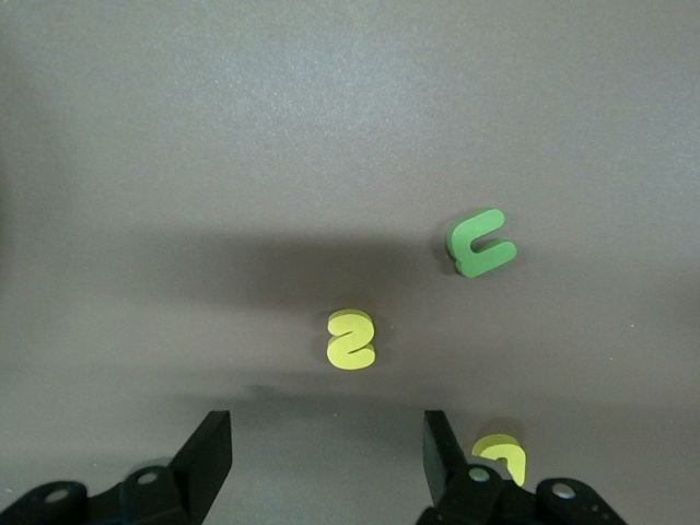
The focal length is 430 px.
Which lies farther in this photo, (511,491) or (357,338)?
(357,338)

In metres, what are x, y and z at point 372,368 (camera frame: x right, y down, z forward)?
(0.008, 0.044, 0.186)

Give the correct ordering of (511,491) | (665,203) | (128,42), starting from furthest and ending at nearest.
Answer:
1. (665,203)
2. (128,42)
3. (511,491)

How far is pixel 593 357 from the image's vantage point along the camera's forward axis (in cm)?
19.1

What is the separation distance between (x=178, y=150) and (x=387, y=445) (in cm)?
15.5

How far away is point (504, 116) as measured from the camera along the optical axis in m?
0.167

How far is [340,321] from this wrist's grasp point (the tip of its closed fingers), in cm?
4.2

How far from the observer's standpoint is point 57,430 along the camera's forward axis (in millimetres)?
183

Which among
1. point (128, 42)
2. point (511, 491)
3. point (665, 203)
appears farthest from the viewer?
point (665, 203)

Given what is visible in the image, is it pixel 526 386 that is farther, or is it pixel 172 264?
pixel 526 386

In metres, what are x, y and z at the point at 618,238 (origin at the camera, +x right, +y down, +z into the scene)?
(0.114, -0.012, 0.180)

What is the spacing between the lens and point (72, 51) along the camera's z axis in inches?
6.04

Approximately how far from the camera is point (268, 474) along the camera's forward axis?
194 millimetres

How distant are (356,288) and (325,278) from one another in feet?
0.044

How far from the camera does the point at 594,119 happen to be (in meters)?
0.169

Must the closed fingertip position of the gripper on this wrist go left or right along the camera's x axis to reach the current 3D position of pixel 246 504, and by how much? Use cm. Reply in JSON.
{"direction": "left", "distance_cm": 4.0}

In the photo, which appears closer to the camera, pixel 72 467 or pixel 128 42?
pixel 128 42

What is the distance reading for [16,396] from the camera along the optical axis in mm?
179

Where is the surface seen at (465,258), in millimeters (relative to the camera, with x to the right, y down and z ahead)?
(45, -4, 171)

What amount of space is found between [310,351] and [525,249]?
101mm

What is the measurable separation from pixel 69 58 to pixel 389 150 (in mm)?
123

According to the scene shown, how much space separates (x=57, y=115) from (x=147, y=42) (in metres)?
0.044

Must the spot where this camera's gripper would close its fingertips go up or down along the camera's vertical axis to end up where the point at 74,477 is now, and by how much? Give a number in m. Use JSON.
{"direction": "down", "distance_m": 0.032}

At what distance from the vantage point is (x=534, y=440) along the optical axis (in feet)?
0.651

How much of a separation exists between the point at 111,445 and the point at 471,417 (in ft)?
0.533

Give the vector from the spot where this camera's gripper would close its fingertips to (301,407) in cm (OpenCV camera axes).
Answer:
(-1.3, 0.0, 2.4)

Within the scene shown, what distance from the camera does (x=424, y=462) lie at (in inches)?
5.88
